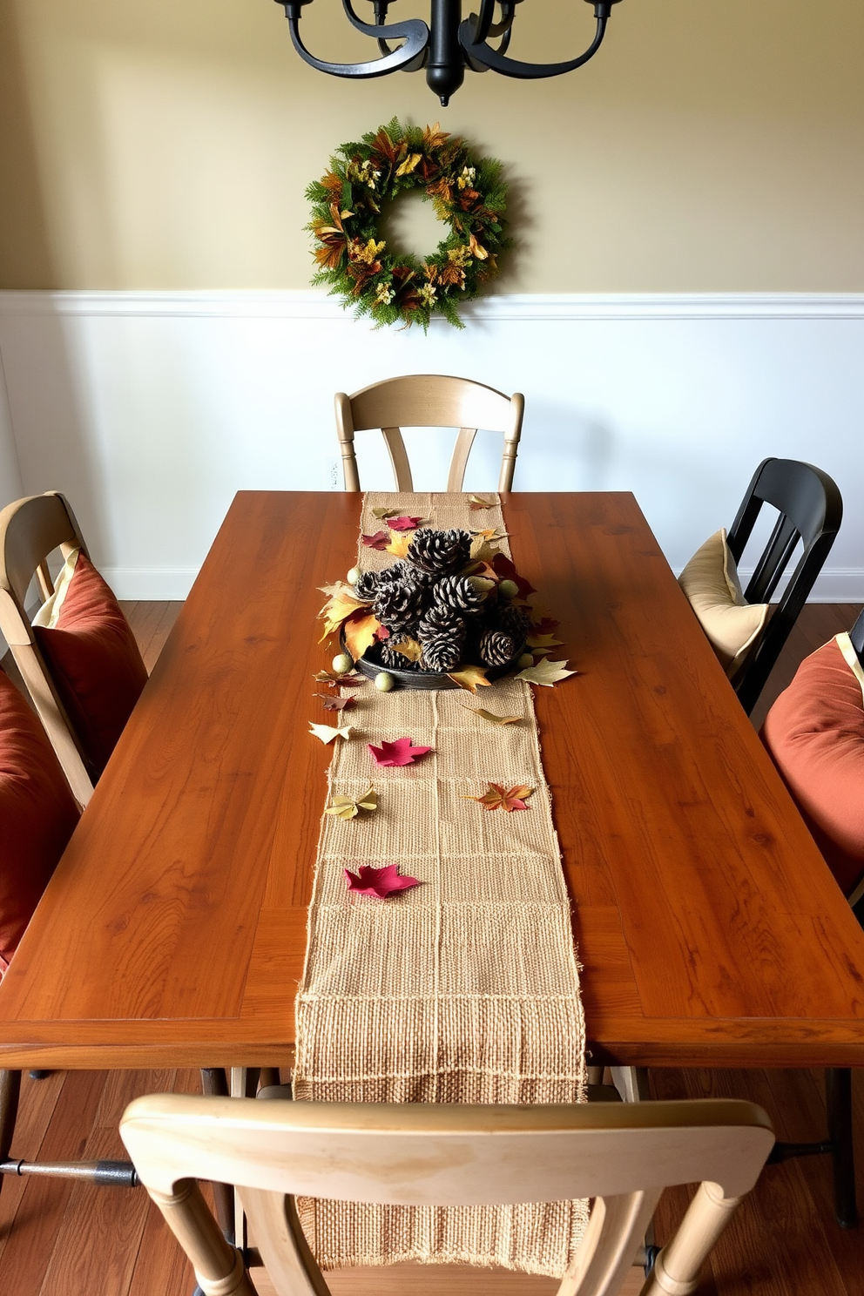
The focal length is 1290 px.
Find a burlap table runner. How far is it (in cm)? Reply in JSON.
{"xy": [443, 948], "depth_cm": 181.4}
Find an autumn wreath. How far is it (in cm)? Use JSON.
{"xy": [371, 196], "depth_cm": 385.0}
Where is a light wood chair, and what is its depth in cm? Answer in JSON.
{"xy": [429, 414], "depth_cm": 339.6}
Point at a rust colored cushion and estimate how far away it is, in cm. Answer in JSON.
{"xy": [91, 658], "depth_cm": 234.4}
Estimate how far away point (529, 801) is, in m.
2.07
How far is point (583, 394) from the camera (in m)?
4.23
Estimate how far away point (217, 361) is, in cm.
415.7
